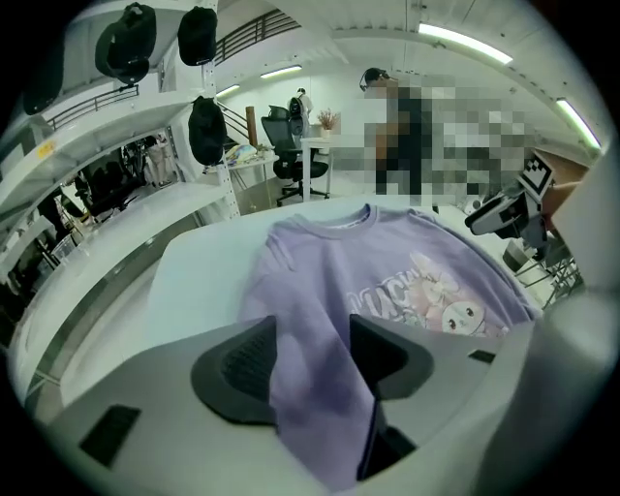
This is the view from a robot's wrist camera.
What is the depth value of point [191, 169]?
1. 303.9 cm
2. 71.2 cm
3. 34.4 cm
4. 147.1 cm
2
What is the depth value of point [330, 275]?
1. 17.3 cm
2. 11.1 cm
1
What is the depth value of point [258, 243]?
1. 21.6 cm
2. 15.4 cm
1
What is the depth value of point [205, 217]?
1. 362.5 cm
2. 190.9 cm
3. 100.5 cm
3
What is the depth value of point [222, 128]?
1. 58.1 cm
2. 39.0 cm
2
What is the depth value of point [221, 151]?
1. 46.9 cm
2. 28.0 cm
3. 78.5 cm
1
